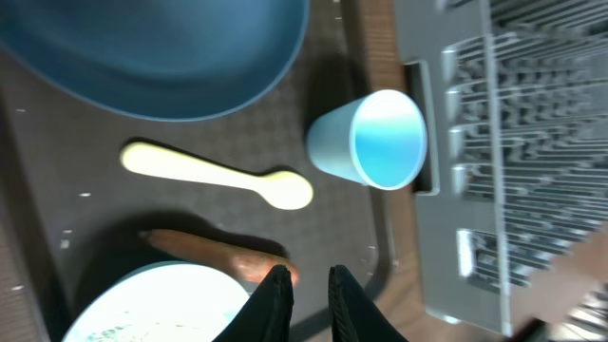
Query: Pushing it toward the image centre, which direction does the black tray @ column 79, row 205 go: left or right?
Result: Right
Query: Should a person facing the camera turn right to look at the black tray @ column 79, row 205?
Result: Yes
